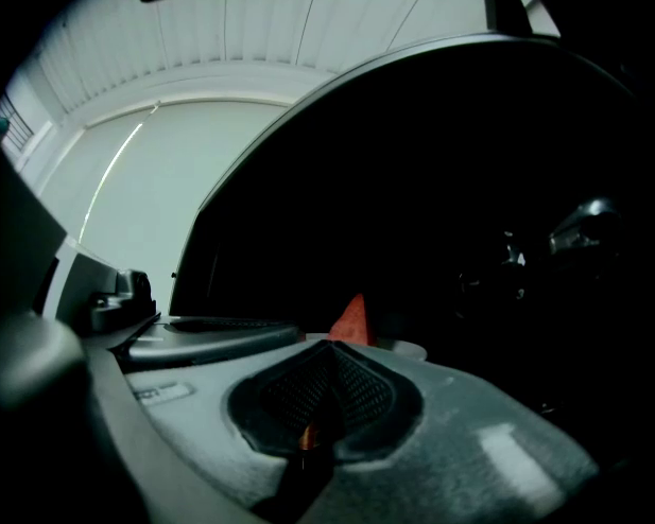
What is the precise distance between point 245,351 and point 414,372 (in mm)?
86

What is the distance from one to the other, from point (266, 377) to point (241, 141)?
132.1cm

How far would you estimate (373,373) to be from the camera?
0.227ft

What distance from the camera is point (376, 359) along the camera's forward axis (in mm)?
81

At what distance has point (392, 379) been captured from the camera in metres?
0.062

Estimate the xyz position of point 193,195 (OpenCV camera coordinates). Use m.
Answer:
(-0.758, -0.370, 0.717)

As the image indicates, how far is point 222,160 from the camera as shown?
80.5cm

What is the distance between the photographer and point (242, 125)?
902 millimetres

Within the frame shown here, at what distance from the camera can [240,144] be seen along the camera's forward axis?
862 mm

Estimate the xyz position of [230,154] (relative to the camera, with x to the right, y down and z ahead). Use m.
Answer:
(-0.629, -0.692, 0.829)

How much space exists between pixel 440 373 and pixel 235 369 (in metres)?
0.094

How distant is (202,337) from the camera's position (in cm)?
6.7

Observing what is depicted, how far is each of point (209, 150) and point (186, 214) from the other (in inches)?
19.76

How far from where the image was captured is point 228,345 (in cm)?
7.0

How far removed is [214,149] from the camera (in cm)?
80.7

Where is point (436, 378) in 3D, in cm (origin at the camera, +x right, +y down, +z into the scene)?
(4.9, 5.3, 5.4)
